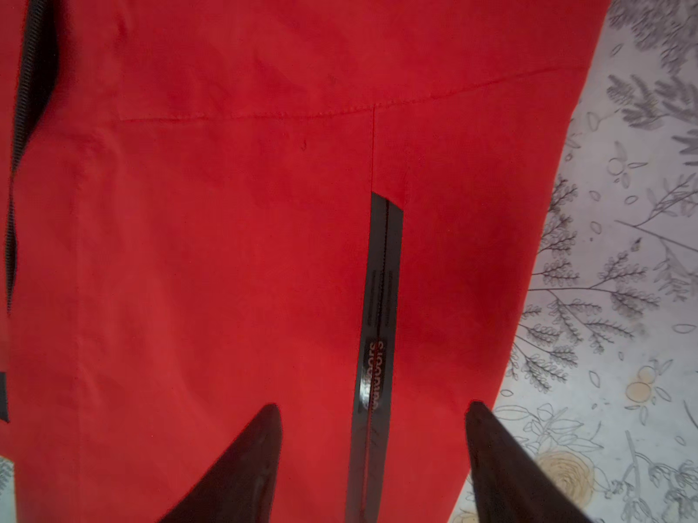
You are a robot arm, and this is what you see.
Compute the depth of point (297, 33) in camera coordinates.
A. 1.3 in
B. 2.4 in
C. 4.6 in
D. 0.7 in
C
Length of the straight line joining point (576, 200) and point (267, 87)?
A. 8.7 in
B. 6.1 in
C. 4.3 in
B
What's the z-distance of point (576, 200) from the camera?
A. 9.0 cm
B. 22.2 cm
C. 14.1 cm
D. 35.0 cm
C
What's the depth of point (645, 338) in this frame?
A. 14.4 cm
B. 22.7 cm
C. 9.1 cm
A
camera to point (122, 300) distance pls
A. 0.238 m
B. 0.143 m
B
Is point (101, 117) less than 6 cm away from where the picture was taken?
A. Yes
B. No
B
